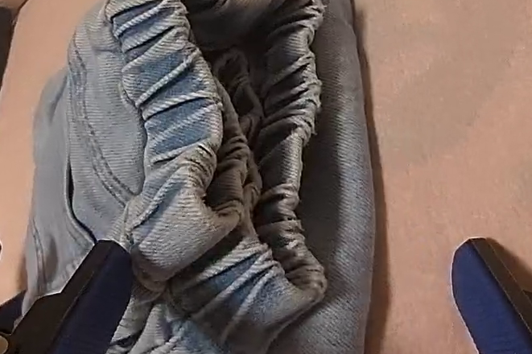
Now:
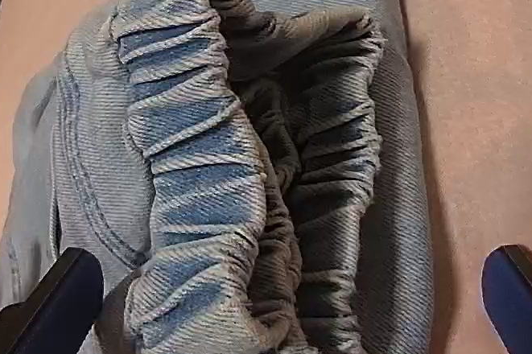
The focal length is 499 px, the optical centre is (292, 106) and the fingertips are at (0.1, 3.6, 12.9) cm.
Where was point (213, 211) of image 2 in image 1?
[186, 137]
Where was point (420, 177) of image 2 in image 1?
[359, 115]
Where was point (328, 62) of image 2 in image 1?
[281, 28]
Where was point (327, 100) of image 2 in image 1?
[279, 57]
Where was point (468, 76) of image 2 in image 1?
[396, 29]
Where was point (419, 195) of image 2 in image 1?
[358, 129]
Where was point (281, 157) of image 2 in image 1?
[248, 110]
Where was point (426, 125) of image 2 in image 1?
[367, 74]
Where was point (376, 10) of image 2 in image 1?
out of view
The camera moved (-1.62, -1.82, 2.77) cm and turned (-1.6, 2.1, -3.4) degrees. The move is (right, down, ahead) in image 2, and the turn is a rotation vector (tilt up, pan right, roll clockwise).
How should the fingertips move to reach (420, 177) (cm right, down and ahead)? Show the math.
Match in image 1: (359, 115)
Lens distortion: small
With the camera's turn undone = (359, 115) rotated by (1.6, -2.1, 3.4) degrees = (340, 104)
Disparity in x = 340 - 420 = -80 px
Pixels from centre = 340 - 292 = 48 px
Depth = (focal length * move right - pixels from centre * move ahead) / disparity = (499 * (-1.62) - 48 * 2.77) / (-80) = (-808.38 - 132.96) / (-80) = -941.34 / (-80) = 11.8 cm
Right of the camera = (x - centre x) * depth / focal length = (420 - 292) * 11.8 / 499 = 3.0 cm
Down from the camera = (y - centre y) * depth / focal length = (177 - 106) * 11.8 / 499 = 1.7 cm
Offset = (right, down, depth) - fingertips = (3.0, 1.7, 11.8) - (0.1, 3.6, 12.9) = (2.9, -1.9, -1.1) cm
Would the fingertips close on that exact spot? no
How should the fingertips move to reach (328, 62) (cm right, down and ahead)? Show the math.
Match in image 1: (281, 28)
Lens distortion: small
With the camera's turn undone = (281, 28) rotated by (1.6, -2.1, 3.4) degrees = (268, 12)
Disparity in x = 268 - 328 = -60 px
Pixels from centre = 268 - 292 = -24 px
Depth = (focal length * move right - pixels from centre * move ahead) / disparity = (499 * (-1.62) - (-24) * 2.77) / (-60) = (-808.38 - (-66.48)) / (-60) = -741.9 / (-60) = 12.4 cm
Right of the camera = (x - centre x) * depth / focal length = (328 - 292) * 12.4 / 499 = 0.9 cm
Down from the camera = (y - centre y) * depth / focal length = (62 - 106) * 12.4 / 499 = -1.1 cm
Offset = (right, down, depth) - fingertips = (0.9, -1.1, 12.4) - (0.1, 3.6, 12.9) = (0.8, -4.7, -0.5) cm
Would the fingertips close on that exact spot? no
